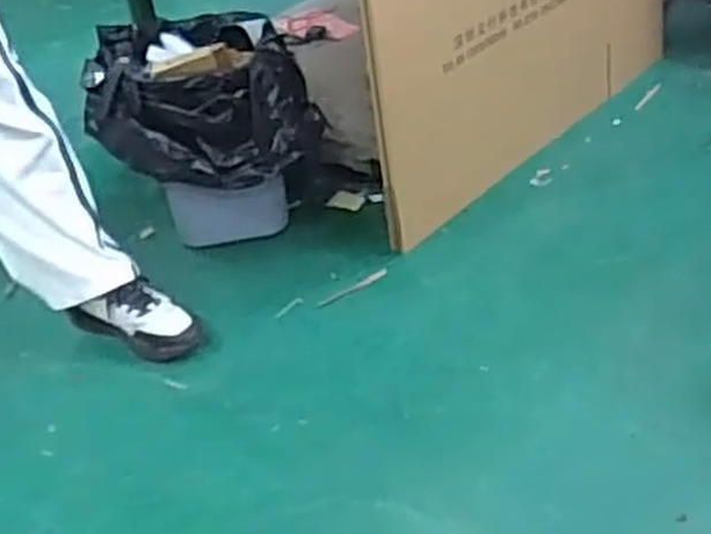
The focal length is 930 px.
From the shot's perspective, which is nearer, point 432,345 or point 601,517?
point 601,517

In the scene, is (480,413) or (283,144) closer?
(480,413)

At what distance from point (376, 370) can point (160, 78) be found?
2.048 feet

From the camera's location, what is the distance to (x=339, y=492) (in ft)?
4.413

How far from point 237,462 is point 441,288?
46.5cm

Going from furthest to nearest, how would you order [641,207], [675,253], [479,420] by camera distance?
[641,207]
[675,253]
[479,420]

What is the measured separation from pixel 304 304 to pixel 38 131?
0.529 metres

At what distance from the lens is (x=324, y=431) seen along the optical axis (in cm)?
146.8

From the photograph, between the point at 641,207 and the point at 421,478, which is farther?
the point at 641,207

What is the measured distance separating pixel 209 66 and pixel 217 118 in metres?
0.093

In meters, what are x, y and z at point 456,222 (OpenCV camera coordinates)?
(0.201, -0.088, 1.824)

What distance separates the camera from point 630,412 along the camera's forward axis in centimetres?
135.5

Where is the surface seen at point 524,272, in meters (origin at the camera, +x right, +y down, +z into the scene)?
(0.302, 0.010, 1.635)

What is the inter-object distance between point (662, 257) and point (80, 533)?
3.319 ft

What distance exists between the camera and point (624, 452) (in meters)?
1.314

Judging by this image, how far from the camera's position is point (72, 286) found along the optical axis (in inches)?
64.14

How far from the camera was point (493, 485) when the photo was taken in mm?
1337

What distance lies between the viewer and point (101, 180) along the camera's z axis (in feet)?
6.190

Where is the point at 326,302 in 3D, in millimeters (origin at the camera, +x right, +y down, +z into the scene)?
(-48, 62, 1718)

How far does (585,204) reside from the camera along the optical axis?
1.823m

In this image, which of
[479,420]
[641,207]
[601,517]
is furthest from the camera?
[641,207]

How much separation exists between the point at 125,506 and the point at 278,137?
646 mm

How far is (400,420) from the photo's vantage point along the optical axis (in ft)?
4.840
